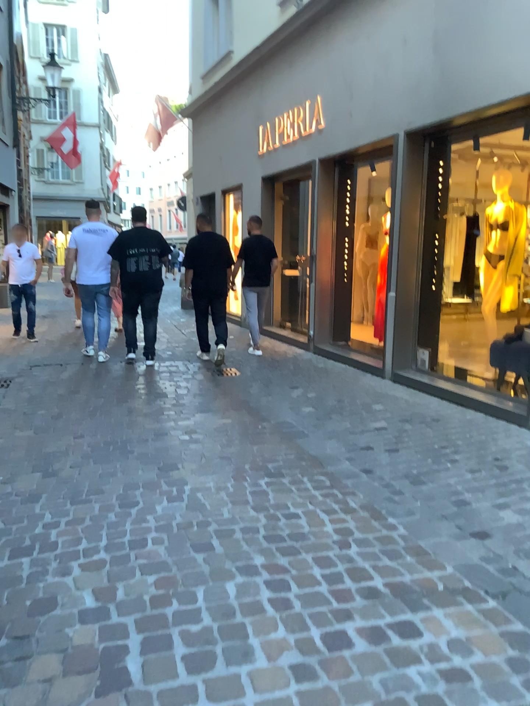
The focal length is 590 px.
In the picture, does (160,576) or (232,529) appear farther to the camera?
(232,529)

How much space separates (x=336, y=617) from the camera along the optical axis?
6.72 ft

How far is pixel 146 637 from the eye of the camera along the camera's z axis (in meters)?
1.91

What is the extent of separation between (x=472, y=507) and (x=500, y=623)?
972 millimetres

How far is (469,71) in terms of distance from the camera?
14.7ft

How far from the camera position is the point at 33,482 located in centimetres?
323

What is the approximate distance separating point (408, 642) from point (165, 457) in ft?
6.66

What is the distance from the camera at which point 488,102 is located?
14.4 ft

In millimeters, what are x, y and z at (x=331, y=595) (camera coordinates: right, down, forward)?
(250, 930, 2180)

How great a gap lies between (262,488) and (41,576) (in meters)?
1.27

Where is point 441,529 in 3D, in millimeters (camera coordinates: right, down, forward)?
(839, 870, 2773)

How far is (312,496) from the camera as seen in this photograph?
312 cm

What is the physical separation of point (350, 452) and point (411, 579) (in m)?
1.52

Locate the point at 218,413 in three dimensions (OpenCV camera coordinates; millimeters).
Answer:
(-358, 535, 4590)

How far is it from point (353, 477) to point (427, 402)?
1.52m

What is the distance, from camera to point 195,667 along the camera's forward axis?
1.79m

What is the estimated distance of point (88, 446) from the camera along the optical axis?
3.81 m

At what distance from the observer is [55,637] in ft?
6.26

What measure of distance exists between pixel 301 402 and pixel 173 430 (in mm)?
1202
